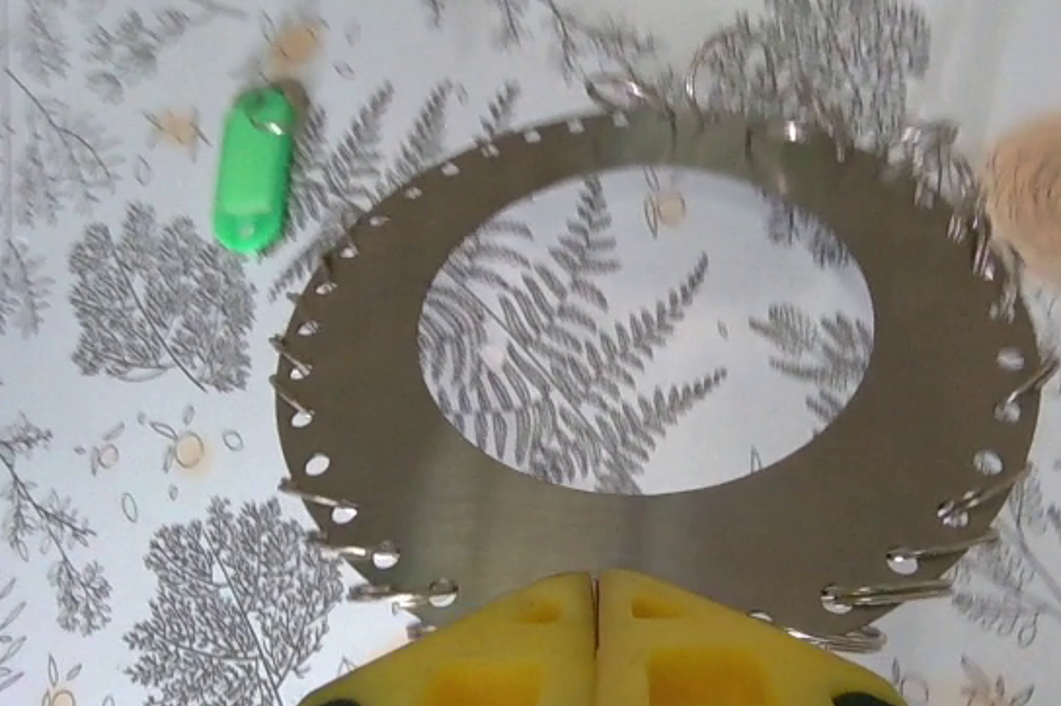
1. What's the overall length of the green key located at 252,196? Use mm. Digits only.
50
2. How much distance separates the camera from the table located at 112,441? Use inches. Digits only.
8.3
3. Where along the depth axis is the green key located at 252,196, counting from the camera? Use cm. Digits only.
21.1
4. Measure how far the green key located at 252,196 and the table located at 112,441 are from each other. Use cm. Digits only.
7.9
